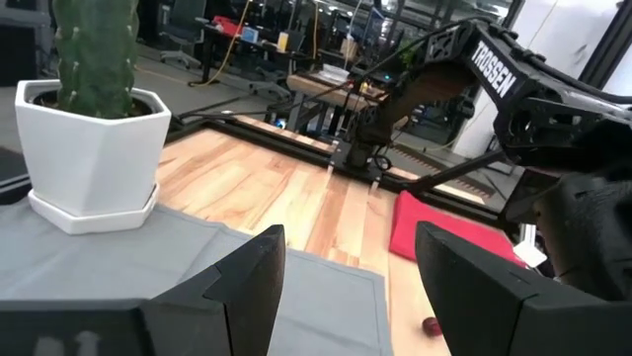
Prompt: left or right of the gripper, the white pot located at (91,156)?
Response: Left

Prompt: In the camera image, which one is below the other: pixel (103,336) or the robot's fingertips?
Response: Pixel (103,336)

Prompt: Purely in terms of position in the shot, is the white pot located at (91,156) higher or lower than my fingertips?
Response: Higher

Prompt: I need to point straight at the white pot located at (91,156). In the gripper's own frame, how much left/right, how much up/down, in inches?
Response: 9.1in left, 1.1in down

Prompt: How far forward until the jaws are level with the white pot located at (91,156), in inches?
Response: 7.9in

